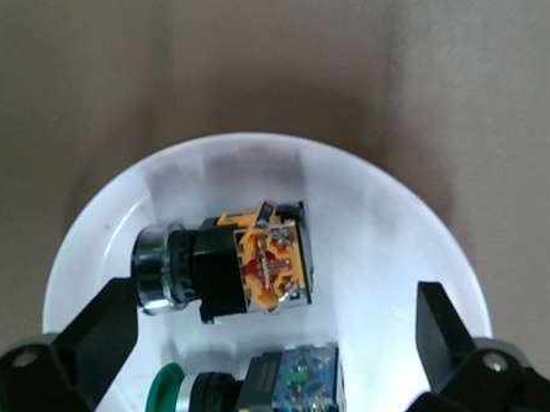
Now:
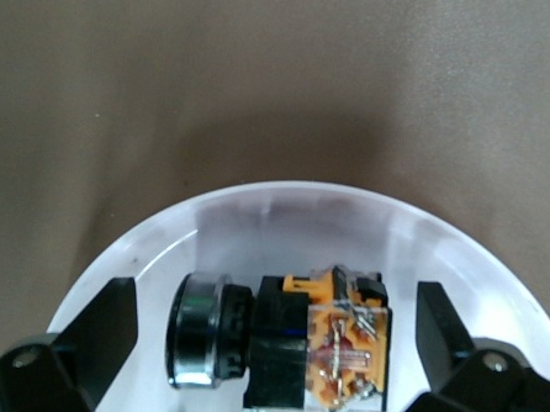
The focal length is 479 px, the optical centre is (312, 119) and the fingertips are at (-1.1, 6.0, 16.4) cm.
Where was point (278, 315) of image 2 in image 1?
[215, 244]
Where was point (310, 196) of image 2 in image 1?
[232, 147]
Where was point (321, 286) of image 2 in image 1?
[248, 217]
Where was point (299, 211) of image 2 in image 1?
[228, 161]
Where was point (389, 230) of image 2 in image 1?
[302, 164]
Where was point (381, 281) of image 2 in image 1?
[302, 207]
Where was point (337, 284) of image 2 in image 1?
[262, 214]
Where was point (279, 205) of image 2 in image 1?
[210, 159]
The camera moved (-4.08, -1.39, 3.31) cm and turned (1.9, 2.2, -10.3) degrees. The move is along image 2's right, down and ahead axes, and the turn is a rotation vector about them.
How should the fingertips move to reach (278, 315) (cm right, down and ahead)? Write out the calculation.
Same point in image 1: (215, 244)
Lens distortion: small
Corrected for the turn = (215, 244) rotated by (-1.9, -2.2, 10.3) degrees = (172, 241)
Parallax in x = 172 - 278 = -106 px
Pixels from centre = 172 - 312 = -140 px
Depth = (focal length * move right - pixels from centre * move ahead) / parallax = (479 * (-4.08) - (-140) * 3.31) / (-106) = (-1954.32 - (-463.4)) / (-106) = -1490.92 / (-106) = 14.1 cm
Right of the camera = (x - centre x) * depth / focal length = (278 - 312) * 14.1 / 479 = -1.0 cm
Down from the camera = (y - centre y) * depth / focal length = (315 - 119) * 14.1 / 479 = 5.8 cm
Offset = (right, down, depth) - fingertips = (-1.0, 5.8, 14.1) - (-1.1, 6.0, 16.4) = (0.1, -0.2, -2.3) cm
If I closed now, would that point be between the fingertips? yes
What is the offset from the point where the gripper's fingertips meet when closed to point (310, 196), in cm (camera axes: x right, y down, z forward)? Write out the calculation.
Same point in image 1: (232, 147)
Lens distortion: small
Corrected for the turn = (232, 147) rotated by (-1.9, -2.2, 10.3) degrees = (208, 147)
Parallax in x = 208 - 310 = -102 px
Pixels from centre = 208 - 312 = -104 px
Depth = (focal length * move right - pixels from centre * move ahead) / parallax = (479 * (-4.08) - (-104) * 3.31) / (-102) = (-1954.32 - (-344.24)) / (-102) = -1610.08 / (-102) = 15.8 cm
Right of the camera = (x - centre x) * depth / focal length = (310 - 312) * 15.8 / 479 = -0.1 cm
Down from the camera = (y - centre y) * depth / focal length = (196 - 119) * 15.8 / 479 = 2.5 cm
Offset = (right, down, depth) - fingertips = (-0.1, 2.5, 15.8) - (-1.1, 6.0, 16.4) = (1.0, -3.5, -0.6) cm
If I closed now, would that point be between the fingertips? no
